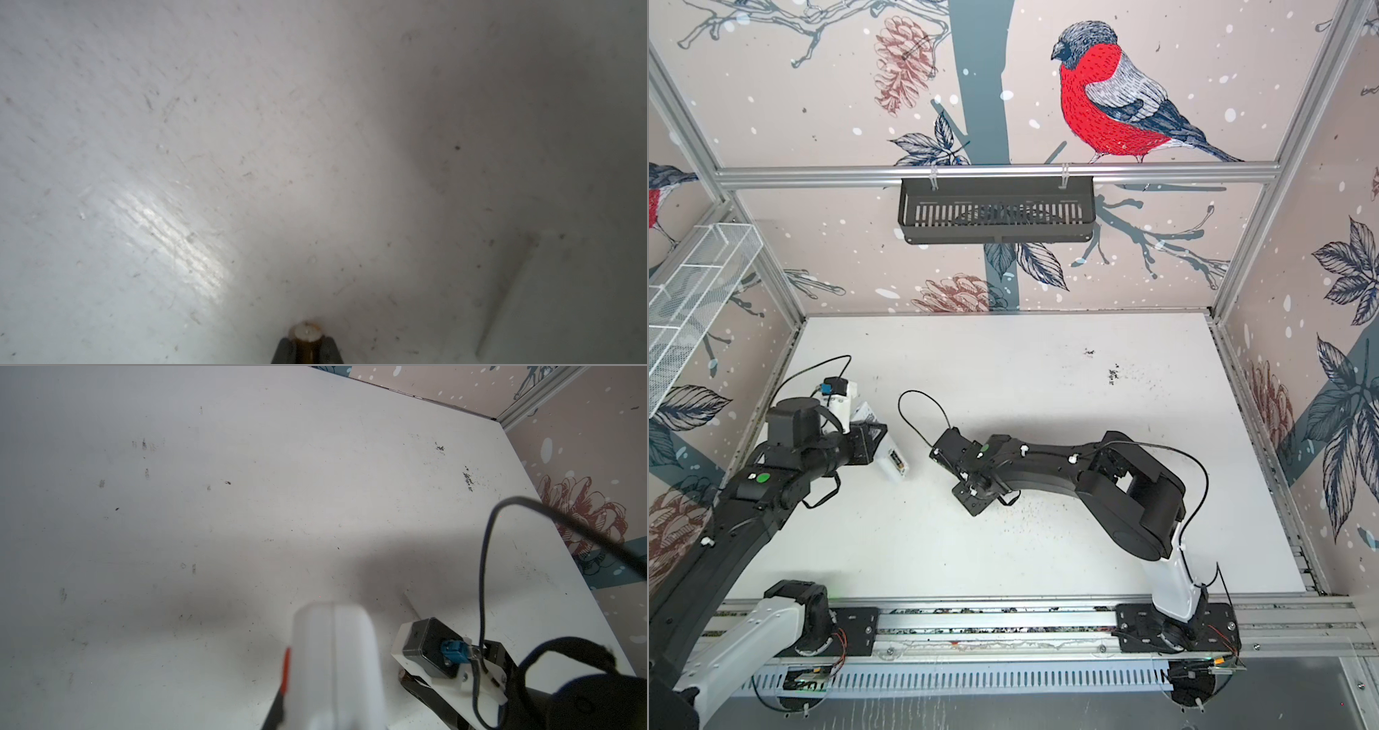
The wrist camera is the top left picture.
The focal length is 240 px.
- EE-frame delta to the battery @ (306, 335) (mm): right: 1, then up: 8, then back: 0
